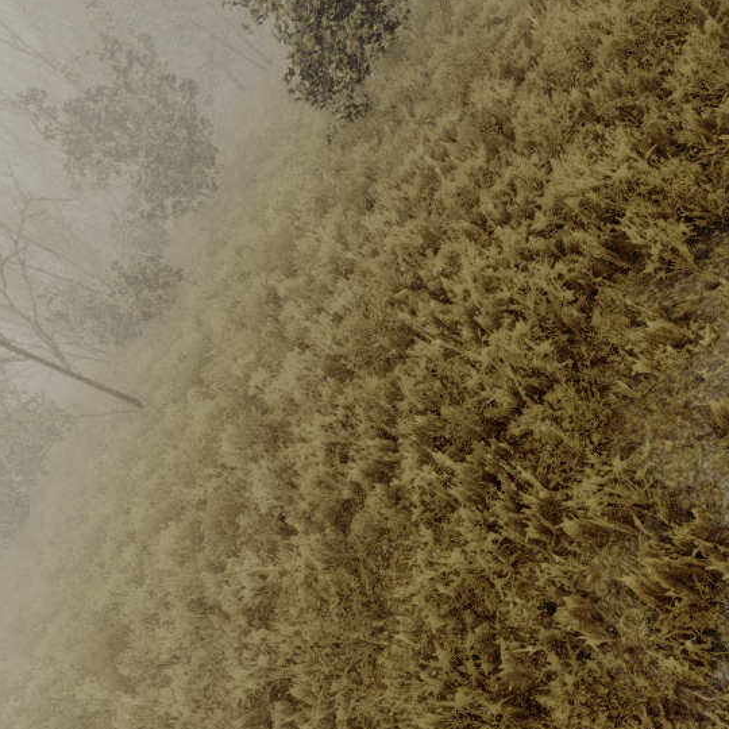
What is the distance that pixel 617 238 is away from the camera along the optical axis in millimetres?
3401

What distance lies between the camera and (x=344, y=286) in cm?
593

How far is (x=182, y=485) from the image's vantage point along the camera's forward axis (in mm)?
6658

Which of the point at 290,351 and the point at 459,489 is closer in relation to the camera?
the point at 459,489

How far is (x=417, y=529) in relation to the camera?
3495 mm

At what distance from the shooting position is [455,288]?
3.92 m

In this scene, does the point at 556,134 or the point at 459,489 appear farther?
the point at 556,134

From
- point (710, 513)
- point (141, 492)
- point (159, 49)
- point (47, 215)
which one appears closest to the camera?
point (710, 513)

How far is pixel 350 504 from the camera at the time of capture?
4.46 metres

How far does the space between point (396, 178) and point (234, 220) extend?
23.9ft

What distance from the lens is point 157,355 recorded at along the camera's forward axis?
12.4m

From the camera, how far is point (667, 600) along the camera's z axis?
7.41 ft

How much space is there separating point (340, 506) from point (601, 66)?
5059 mm

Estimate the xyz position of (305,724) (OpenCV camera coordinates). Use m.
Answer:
(-0.48, 2.91, 3.42)

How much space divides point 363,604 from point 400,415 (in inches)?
65.3

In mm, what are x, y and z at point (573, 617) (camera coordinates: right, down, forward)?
(1181, 1446, 2505)

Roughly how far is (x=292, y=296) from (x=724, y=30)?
5.74 metres

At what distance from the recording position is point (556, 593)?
267 cm

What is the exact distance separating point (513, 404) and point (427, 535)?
3.89 ft

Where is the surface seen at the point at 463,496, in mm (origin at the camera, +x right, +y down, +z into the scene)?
(734, 990, 3261)

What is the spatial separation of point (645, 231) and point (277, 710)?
187 inches

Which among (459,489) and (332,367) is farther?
(332,367)

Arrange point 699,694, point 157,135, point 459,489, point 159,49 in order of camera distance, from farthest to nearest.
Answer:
point 159,49 → point 157,135 → point 459,489 → point 699,694
